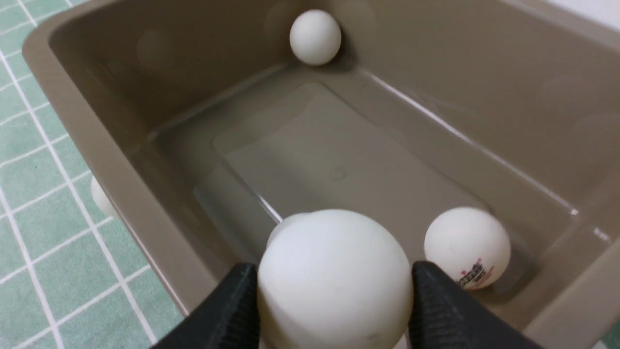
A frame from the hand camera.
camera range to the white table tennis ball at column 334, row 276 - 3.8in
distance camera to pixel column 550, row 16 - 8.9in
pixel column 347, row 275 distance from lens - 3.8in
